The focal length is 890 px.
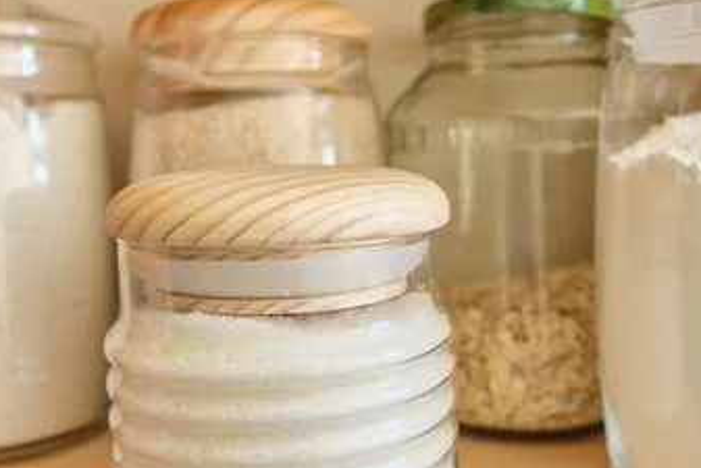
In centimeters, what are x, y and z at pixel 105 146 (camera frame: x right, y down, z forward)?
(-16, -6, 59)

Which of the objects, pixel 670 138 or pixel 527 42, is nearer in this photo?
pixel 670 138

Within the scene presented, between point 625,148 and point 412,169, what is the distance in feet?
0.58

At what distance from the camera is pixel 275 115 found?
51 cm

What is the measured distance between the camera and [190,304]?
1.25 ft

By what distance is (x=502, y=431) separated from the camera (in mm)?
540

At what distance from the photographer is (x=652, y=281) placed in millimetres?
408

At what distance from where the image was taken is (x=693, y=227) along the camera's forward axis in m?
0.39

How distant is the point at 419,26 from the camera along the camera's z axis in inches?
27.6

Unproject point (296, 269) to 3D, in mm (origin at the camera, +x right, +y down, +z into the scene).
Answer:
(-22, 14, 367)

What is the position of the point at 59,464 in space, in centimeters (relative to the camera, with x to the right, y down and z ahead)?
(-17, 14, 54)

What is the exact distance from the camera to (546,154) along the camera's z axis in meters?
0.54

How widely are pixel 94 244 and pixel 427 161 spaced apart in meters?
0.21

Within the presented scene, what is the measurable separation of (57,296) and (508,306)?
0.88 feet

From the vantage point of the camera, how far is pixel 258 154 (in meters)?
0.50

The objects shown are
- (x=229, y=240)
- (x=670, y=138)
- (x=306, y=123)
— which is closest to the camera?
(x=229, y=240)

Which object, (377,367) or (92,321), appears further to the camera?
(92,321)

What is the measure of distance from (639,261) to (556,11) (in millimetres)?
187

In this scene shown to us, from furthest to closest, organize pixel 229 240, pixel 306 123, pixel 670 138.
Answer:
pixel 306 123 → pixel 670 138 → pixel 229 240

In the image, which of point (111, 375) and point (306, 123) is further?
point (306, 123)

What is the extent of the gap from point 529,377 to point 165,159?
0.25 meters

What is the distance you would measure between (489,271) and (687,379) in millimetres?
176

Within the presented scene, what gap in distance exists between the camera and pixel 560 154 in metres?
0.54
